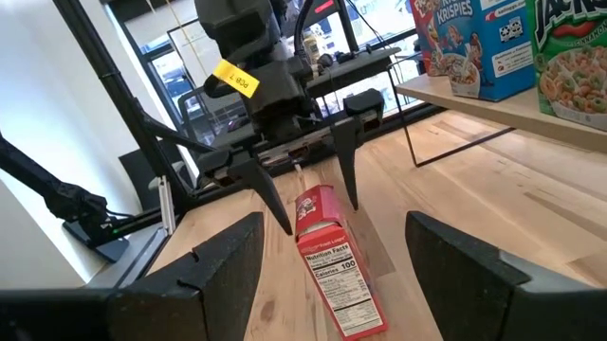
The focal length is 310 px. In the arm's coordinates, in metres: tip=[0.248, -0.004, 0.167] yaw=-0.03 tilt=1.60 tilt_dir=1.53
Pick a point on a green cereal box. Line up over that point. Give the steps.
Green cereal box: at (567, 22)
Spot straight below the gripper: below the image
Offset right in the image ≈ 0.146 m
Offset up in the image ≈ 0.084 m
Image right, in the arm's axes = (cos(yaw), sin(yaw)) = (cos(-0.03), sin(-0.03)) = (1.000, -0.030)
Image up, in the arm's axes = (-sin(yaw), cos(yaw)) = (0.030, 1.000)
Move = offset right * image right + offset up * image up = 0.146 * (1.000, -0.030) + 0.084 * (0.030, 1.000) = (0.149, 0.080) m
Target = tip + move = (0.248, -0.004) + (0.149, 0.080) = (0.397, 0.076) m
Length of the move = sqrt(0.149^2 + 0.080^2) = 0.169 m
Lined up before moving (within 0.02 m)? 0.169 >= 0.02, so no
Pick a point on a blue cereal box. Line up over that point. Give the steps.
Blue cereal box: at (484, 28)
Spot straight below the gripper: below the image
Offset right in the image ≈ 0.147 m
Offset up in the image ≈ 0.166 m
Image right, in the arm's axes = (cos(yaw), sin(yaw)) = (cos(-0.03), sin(-0.03)) = (1.000, -0.030)
Image up, in the arm's axes = (-sin(yaw), cos(yaw)) = (0.030, 1.000)
Move = offset right * image right + offset up * image up = 0.147 * (1.000, -0.030) + 0.166 * (0.030, 1.000) = (0.152, 0.162) m
Target = tip + move = (0.248, -0.004) + (0.152, 0.162) = (0.400, 0.158) m
Length of the move = sqrt(0.152^2 + 0.162^2) = 0.222 m
Lined up before moving (within 0.02 m)? 0.222 >= 0.02, so no
